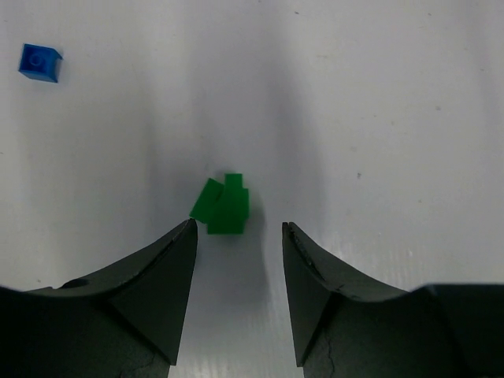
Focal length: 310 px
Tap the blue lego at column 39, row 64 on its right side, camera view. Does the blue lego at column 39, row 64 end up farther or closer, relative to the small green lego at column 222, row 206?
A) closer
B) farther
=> B
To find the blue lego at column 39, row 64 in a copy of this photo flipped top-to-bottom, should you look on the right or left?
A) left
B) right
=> A
